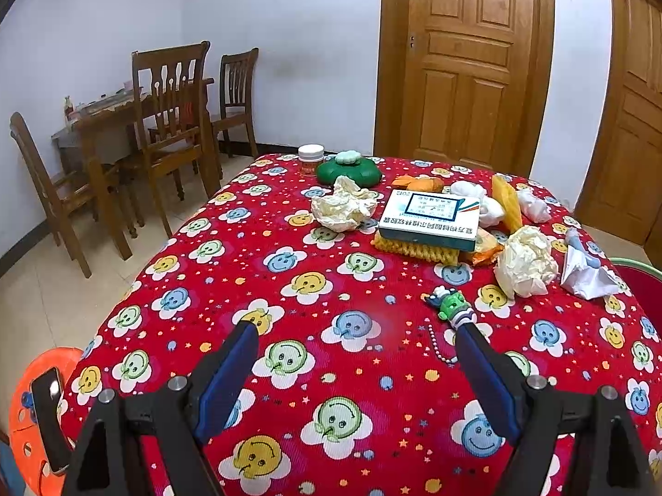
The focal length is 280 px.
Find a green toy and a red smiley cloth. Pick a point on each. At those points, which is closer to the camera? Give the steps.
Green toy: at (362, 171), depth ≈ 39.8 cm
Red smiley cloth: at (357, 428), depth ≈ 13.8 cm
Compare the depths: 13.8 < 39.8
Closer: red smiley cloth
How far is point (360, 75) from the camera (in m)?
1.50
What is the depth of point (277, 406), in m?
0.15
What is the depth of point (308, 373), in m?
0.17
